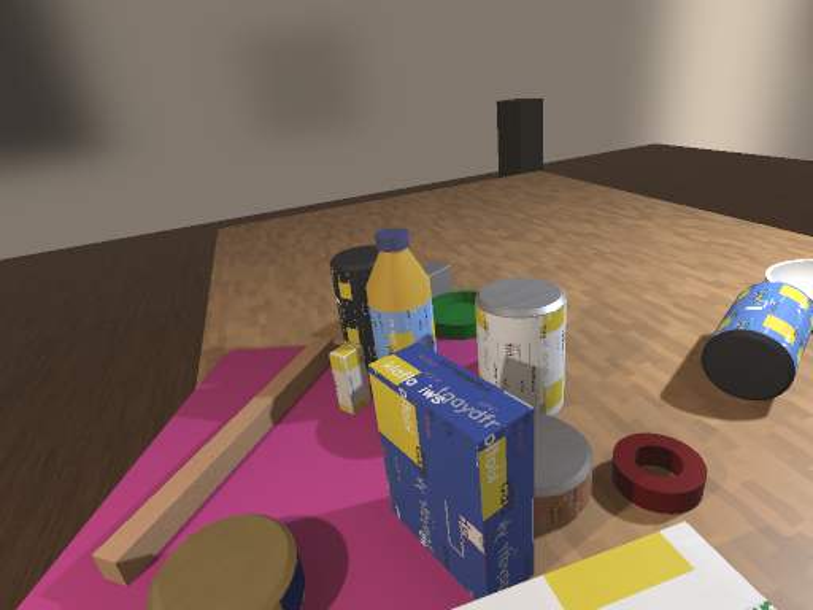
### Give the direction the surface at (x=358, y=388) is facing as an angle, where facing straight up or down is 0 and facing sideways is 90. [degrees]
89

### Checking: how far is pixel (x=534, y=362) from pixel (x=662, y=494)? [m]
0.124

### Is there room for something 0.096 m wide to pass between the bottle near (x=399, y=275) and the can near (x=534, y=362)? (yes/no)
no

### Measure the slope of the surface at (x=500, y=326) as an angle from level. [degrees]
90

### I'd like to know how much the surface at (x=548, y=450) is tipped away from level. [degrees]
0

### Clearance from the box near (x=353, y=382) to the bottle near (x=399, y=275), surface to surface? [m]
0.016

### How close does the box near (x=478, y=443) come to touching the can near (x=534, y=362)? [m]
0.089

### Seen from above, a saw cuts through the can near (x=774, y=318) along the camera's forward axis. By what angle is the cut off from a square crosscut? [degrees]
47

